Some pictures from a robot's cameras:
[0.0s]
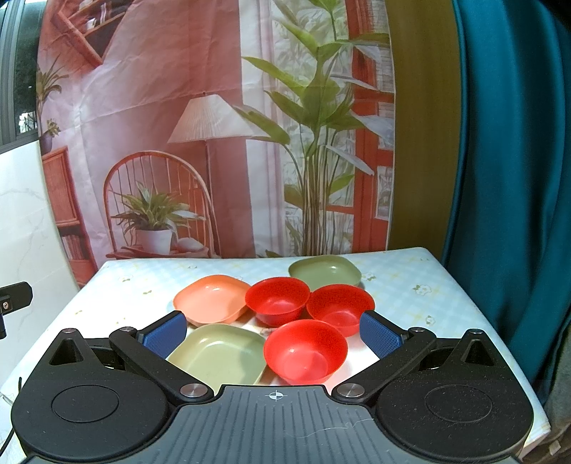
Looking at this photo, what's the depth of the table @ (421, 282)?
54.2 cm
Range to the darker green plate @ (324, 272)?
61.3 cm
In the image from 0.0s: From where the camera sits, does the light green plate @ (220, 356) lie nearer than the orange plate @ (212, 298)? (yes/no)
Yes
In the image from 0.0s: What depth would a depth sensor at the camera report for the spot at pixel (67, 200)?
77.6 cm
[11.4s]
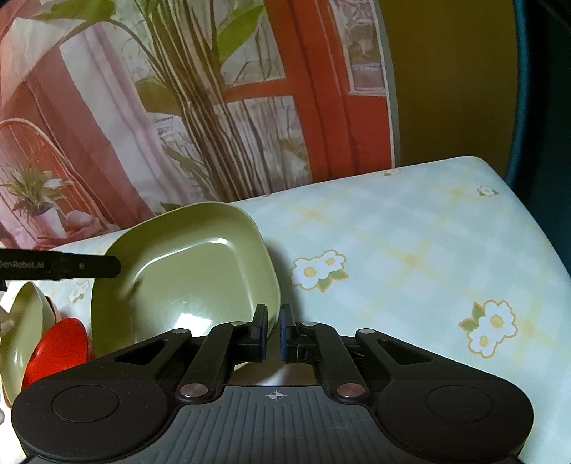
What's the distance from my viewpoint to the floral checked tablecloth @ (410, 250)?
18.9 cm
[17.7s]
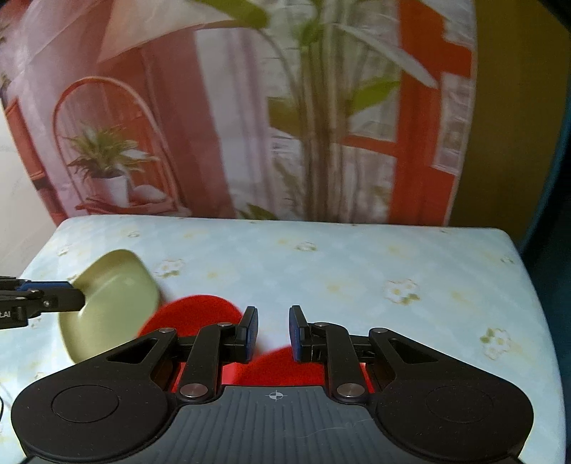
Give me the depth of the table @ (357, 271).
31.8 cm
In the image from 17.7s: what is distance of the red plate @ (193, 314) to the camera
22.0 cm
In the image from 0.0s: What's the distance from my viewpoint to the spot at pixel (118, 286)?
61.3 cm
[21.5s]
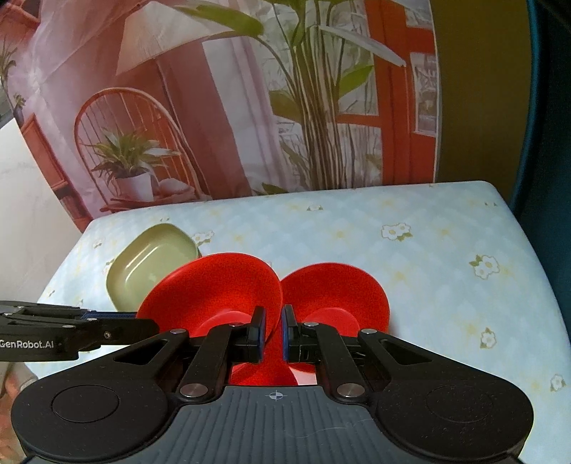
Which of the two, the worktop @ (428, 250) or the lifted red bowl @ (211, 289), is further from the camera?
The worktop
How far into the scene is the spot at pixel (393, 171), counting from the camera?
44.6 cm
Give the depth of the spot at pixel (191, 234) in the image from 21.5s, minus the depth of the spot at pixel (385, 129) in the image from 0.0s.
-13.1 cm
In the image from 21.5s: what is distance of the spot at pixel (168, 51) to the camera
37.1 cm
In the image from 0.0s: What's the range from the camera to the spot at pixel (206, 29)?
50.6 cm
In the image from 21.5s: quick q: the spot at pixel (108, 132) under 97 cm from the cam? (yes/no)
Yes
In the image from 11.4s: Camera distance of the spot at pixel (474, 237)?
17.4 cm
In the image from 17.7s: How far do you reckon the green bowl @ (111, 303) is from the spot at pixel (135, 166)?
33.8 cm
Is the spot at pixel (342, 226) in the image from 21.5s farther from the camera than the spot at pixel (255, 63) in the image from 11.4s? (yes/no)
Yes
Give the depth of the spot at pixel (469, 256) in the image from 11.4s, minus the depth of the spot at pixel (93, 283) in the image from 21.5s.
-26.6 cm
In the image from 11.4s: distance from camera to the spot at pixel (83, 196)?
41.4 cm
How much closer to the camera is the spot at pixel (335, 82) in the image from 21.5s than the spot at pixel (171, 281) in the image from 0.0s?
26.7 cm
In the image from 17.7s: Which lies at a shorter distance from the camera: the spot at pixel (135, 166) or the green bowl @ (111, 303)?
The green bowl @ (111, 303)
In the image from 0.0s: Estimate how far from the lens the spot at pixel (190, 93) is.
59.6 cm
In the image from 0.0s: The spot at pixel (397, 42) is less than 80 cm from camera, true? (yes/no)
Yes
